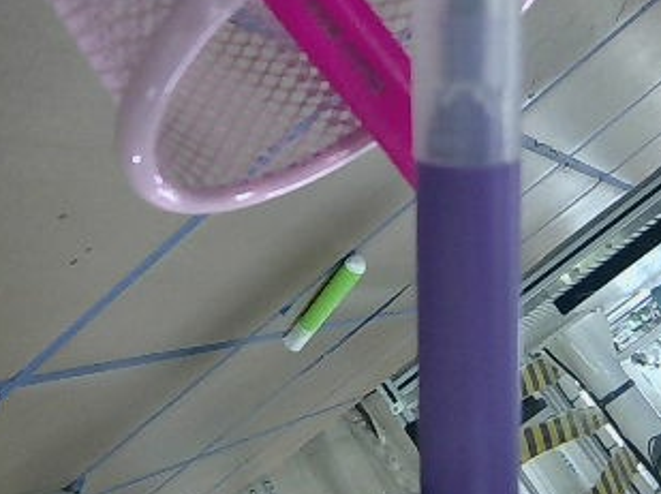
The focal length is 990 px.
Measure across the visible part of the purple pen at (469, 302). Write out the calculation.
Real size ≈ 1.3 cm
Edges: (420, 302), (518, 302)
Size in the image = 518 - 420 = 98 px
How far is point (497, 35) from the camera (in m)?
0.123
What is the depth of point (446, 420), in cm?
13.4
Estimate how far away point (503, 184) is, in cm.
12.9
